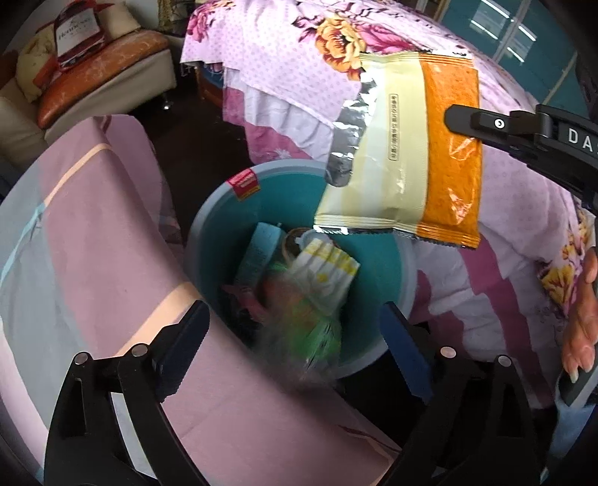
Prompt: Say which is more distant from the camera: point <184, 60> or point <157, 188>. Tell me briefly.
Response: The more distant is point <184, 60>.

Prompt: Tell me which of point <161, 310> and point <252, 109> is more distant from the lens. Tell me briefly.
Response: Point <252, 109> is more distant.

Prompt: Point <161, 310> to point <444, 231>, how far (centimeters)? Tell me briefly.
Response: Close to 18.3 centimeters.

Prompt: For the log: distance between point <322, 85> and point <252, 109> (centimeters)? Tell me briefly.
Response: I get 18.3 centimeters.

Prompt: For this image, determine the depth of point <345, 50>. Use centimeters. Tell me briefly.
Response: It's roughly 22.6 centimeters from the lens.

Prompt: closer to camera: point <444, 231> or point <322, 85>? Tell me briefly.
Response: Point <444, 231> is the nearer one.

